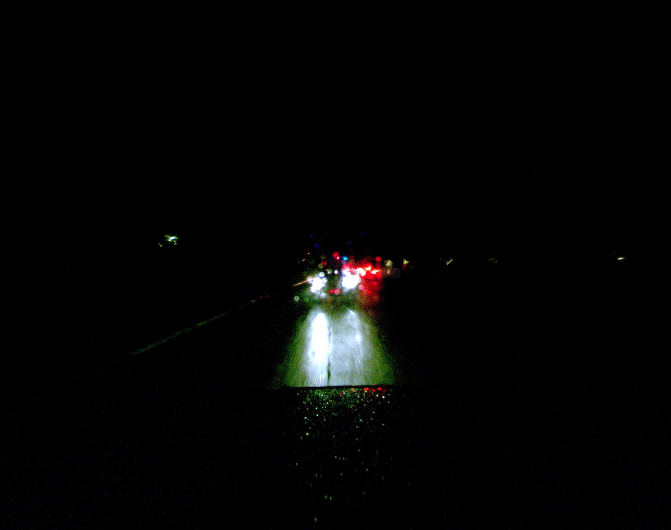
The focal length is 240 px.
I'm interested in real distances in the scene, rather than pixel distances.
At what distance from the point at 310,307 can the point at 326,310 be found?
1.11m

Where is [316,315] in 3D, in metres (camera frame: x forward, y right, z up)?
(8.28, -0.69, -1.69)

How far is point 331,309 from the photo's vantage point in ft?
31.2

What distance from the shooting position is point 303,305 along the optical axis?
34.8 feet

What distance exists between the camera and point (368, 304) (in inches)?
409

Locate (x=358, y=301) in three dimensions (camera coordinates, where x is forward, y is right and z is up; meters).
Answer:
(11.30, 1.03, -1.63)

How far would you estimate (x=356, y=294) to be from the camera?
553 inches

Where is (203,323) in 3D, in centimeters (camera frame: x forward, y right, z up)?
(723, -410, -173)

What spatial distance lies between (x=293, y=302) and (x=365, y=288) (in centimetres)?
671

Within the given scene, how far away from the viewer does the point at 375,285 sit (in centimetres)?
1996

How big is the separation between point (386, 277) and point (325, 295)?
71.8ft

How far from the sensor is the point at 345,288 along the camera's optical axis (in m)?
11.6

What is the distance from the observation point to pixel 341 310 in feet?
30.5

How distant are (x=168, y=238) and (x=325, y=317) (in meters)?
35.0

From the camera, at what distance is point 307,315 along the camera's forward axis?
27.5 feet

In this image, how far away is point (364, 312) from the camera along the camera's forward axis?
342 inches
